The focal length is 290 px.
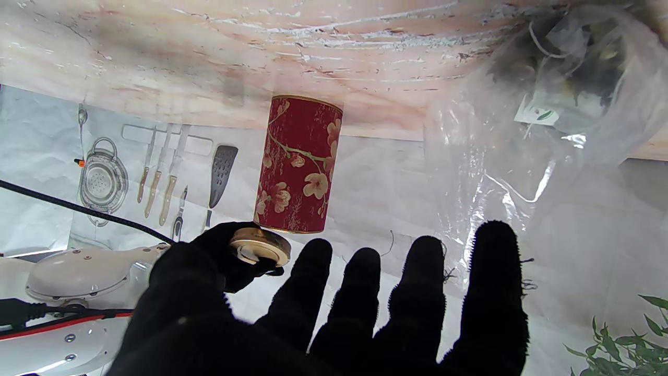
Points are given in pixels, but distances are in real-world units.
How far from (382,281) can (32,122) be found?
9.308 feet

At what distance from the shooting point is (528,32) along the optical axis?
14.3 cm

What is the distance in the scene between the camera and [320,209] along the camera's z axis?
0.38 meters

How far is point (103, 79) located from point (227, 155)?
29.2 cm

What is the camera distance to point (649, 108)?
0.443ft

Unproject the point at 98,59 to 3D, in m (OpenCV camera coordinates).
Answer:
(-0.287, -0.166, 0.344)

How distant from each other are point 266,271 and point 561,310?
1.405 feet

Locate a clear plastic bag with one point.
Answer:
[542, 115]

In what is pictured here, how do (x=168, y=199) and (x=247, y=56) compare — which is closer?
(x=247, y=56)

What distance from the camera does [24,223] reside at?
6.781 ft

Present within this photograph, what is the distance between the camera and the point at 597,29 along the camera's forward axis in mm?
117

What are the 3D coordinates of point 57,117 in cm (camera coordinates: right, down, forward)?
(-191.5, -54.1, 194.5)

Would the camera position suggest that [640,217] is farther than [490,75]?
Yes

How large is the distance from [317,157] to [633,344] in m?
0.47

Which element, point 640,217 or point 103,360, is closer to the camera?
point 103,360

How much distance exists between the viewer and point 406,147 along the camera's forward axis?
53.5cm

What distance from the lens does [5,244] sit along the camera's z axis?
202.4 cm

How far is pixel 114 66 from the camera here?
0.36m
